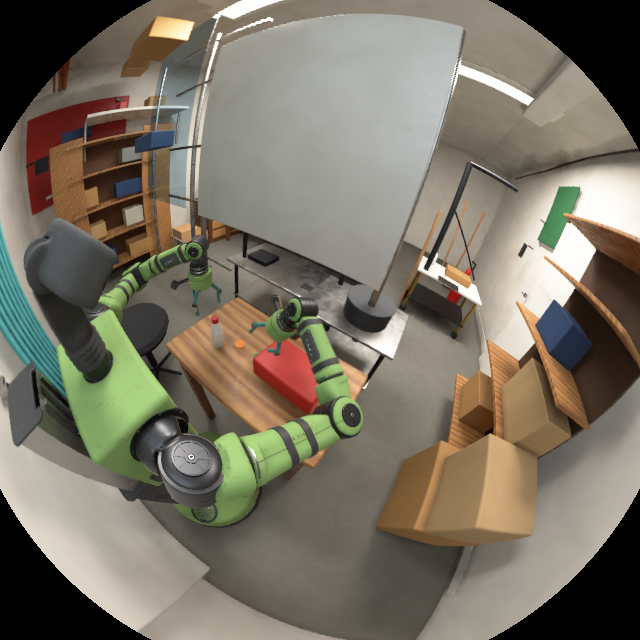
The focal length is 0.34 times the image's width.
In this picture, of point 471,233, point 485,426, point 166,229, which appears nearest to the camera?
point 485,426

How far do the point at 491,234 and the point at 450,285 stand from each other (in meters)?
3.40

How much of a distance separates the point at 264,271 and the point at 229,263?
136.0 cm

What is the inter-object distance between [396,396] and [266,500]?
1293mm

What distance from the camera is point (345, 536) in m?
0.83

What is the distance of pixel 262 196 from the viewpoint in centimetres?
103.9

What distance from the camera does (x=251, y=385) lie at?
0.73m

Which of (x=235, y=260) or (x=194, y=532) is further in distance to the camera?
(x=235, y=260)

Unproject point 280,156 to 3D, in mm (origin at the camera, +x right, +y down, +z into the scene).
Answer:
(-197, -815, 862)

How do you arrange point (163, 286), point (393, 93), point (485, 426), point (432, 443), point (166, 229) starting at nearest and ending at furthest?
point (393, 93) → point (485, 426) → point (432, 443) → point (163, 286) → point (166, 229)

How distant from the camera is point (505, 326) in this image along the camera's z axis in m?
1.95

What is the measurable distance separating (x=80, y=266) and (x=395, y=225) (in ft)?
3.09

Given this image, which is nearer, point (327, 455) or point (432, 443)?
point (327, 455)

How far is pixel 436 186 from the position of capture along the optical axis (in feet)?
13.76

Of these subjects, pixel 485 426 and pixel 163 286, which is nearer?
pixel 485 426

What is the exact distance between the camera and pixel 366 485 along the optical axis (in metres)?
1.11

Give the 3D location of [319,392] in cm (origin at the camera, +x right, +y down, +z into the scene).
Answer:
(-0.1, 15.5, 45.0)

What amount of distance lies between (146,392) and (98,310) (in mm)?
307

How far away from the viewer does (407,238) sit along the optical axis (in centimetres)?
533.4

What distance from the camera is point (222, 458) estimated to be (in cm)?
23.3

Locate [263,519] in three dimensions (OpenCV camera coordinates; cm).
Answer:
(-32.2, 113.8, 84.4)

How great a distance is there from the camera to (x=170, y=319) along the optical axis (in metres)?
1.77

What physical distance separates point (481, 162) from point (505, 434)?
5.82m
